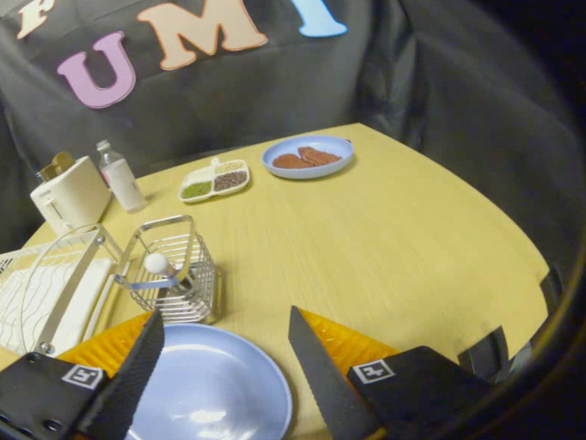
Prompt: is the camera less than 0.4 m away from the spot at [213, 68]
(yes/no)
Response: no

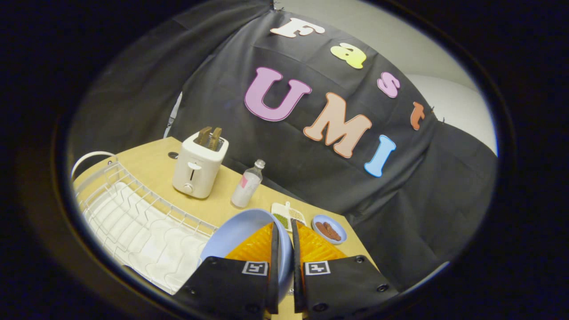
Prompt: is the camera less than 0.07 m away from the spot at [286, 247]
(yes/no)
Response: no

